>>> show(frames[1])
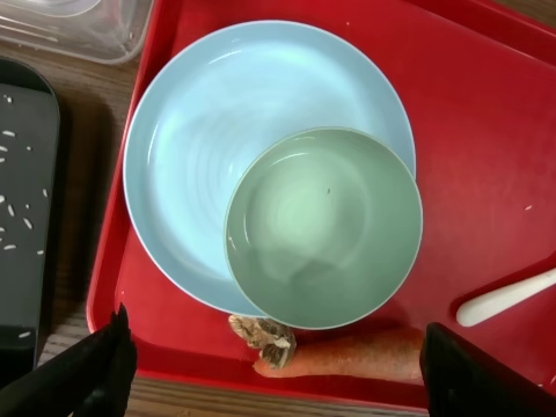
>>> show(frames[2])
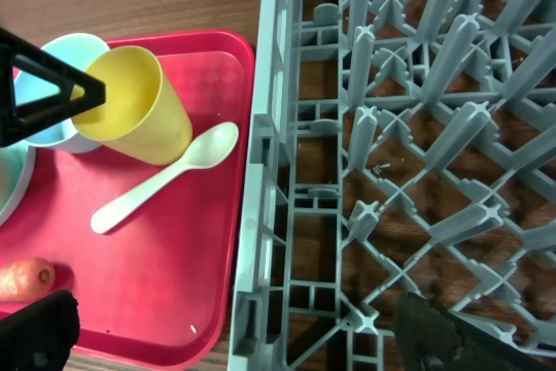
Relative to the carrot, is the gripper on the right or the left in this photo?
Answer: Right
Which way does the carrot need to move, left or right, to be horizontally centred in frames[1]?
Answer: Left
